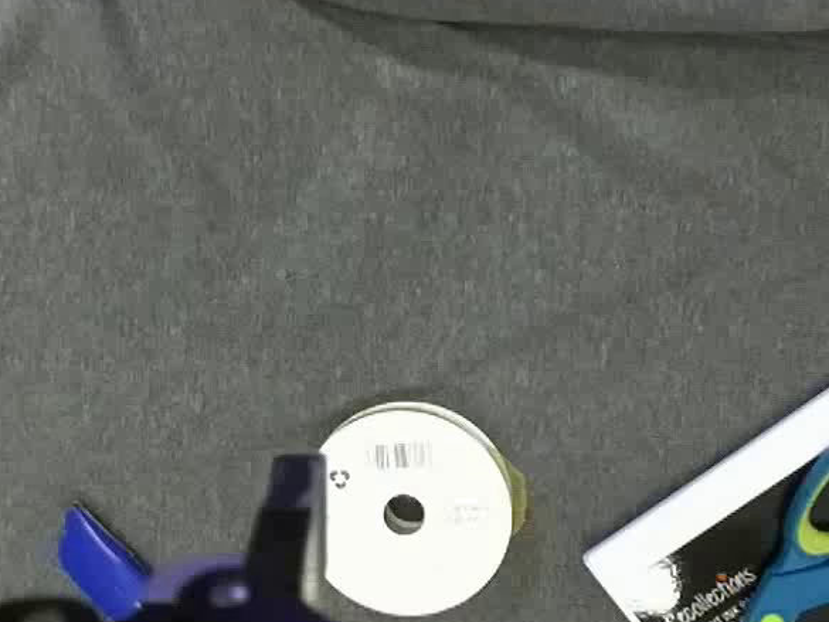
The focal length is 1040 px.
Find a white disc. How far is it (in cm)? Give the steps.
Pixel: (435, 551)
Opposite edges: (422, 402), (424, 615)
Size in pixels = √((424 - 422)² + (615 - 402)²) = 213 px
Physical size ≈ 10.4 cm
Depth = focal length · physical size / size in pixels = 1040 · 10.4 / 213 = 50.8 cm
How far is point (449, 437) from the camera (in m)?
0.471
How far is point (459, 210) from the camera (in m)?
0.470
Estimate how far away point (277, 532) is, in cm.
13.1
